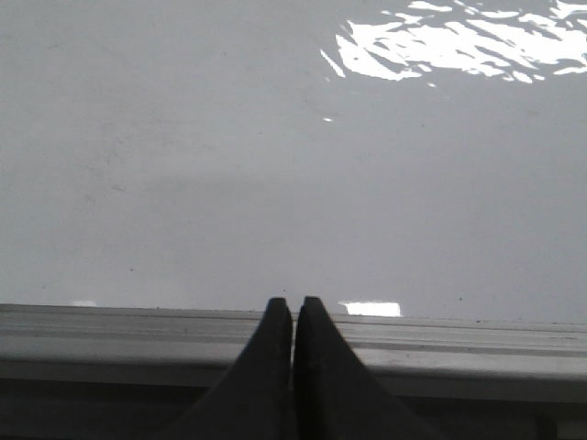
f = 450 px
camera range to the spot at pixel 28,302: 18 cm
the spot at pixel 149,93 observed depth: 19 cm
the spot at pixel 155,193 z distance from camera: 18 cm
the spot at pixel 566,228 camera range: 17 cm
